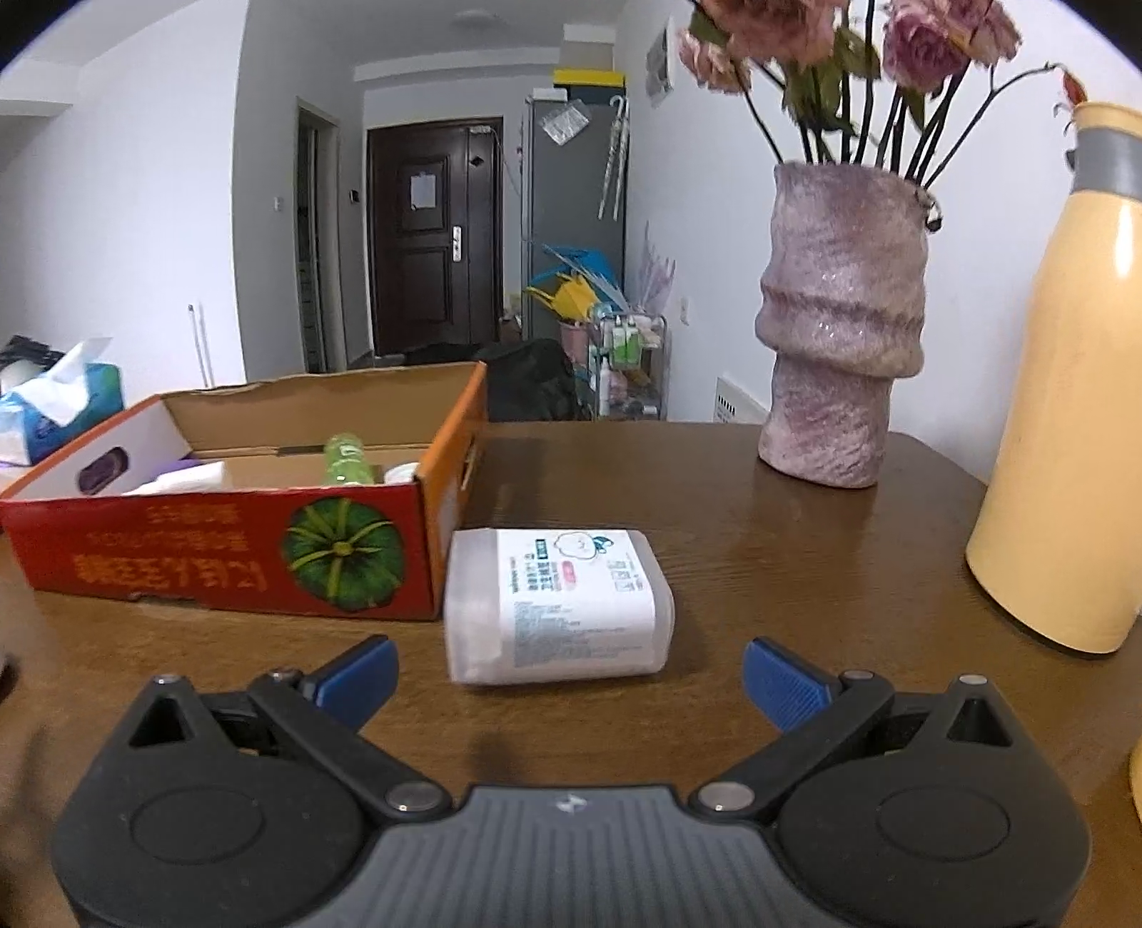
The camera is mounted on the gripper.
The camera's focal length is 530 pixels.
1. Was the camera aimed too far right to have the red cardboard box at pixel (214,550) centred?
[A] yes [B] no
A
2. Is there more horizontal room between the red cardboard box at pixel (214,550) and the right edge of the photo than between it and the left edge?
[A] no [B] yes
B
